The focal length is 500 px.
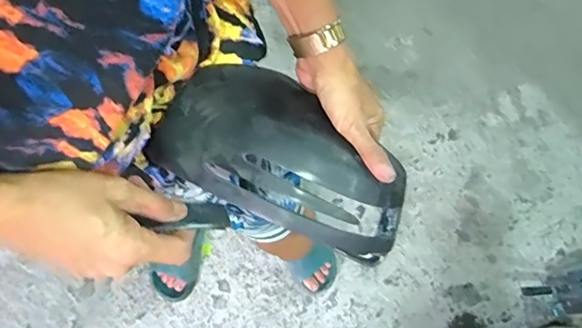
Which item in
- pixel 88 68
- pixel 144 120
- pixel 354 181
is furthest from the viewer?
pixel 354 181

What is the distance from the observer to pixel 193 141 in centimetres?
45.6

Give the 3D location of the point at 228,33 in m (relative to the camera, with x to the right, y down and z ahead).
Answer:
(-0.064, -0.134, 0.510)

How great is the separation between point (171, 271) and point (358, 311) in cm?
46.3

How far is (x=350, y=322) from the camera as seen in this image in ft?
3.947

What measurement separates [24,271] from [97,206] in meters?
1.044

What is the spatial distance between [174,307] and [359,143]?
0.911 metres

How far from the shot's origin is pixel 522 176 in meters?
1.296

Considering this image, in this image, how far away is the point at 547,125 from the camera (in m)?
1.351

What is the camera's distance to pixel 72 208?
331 millimetres

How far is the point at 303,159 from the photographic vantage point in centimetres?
44.4

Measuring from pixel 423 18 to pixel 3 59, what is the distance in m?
1.363

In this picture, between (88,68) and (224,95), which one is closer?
(88,68)

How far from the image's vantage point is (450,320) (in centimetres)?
119.5

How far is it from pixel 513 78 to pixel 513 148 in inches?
8.52

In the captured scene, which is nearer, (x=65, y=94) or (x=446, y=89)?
(x=65, y=94)

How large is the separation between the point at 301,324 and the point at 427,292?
319mm

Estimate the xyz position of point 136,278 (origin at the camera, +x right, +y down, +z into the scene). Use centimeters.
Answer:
(-38.1, 28.2, 122.4)

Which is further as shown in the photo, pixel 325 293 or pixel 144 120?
pixel 325 293

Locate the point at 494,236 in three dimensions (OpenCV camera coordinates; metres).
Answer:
(0.517, 0.184, 1.262)

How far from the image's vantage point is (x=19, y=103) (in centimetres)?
27.8

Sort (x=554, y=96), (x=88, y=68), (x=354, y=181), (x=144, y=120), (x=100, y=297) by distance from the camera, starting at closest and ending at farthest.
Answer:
(x=88, y=68)
(x=144, y=120)
(x=354, y=181)
(x=100, y=297)
(x=554, y=96)

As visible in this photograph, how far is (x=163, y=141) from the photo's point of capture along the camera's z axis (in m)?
0.465
